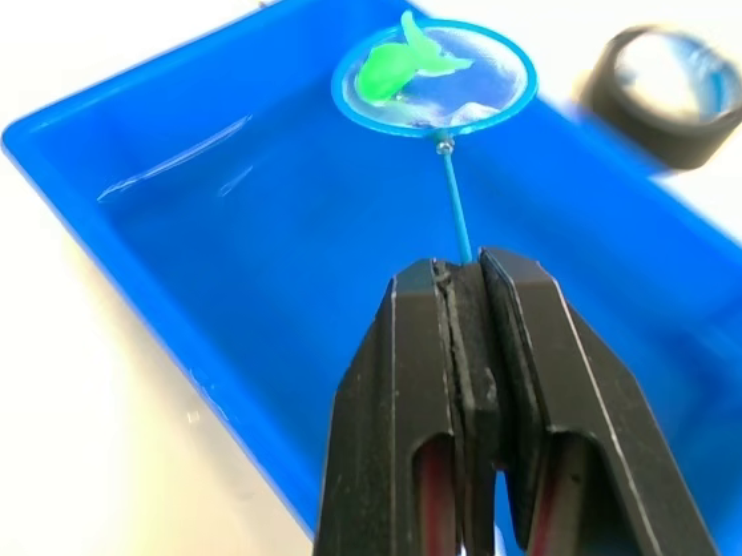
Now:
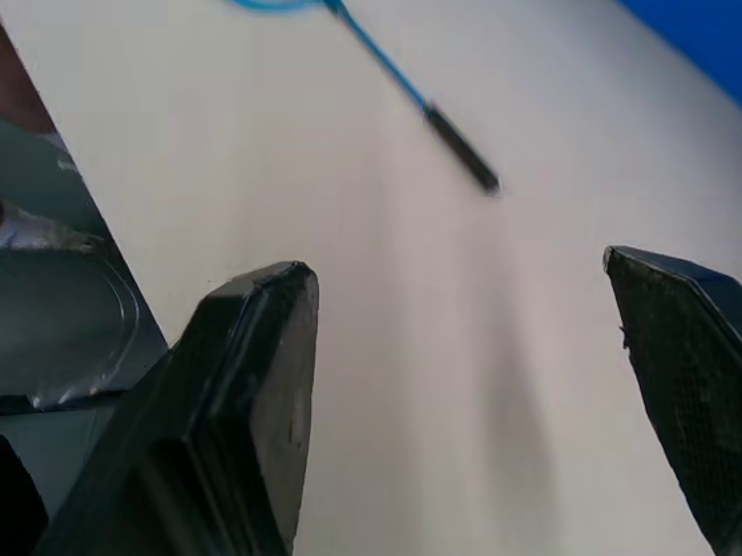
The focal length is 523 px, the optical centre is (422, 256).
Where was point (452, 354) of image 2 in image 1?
out of view
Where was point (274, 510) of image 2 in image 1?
on the gripper
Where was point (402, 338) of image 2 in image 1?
out of view
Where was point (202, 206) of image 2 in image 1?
out of view
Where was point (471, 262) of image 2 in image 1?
out of view
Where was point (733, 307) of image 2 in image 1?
on the gripper
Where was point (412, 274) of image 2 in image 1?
out of view
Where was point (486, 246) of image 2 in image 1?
out of view
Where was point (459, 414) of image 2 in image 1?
out of view
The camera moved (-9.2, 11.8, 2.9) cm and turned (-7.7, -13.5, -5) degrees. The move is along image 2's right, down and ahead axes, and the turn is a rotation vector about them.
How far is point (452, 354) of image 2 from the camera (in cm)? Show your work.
In image 1: out of view, so can't triangulate
Estimated depth ≈ 16.9 cm
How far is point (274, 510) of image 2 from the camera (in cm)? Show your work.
In image 1: it moves with the camera, so can't triangulate
Estimated depth ≈ 6.4 cm
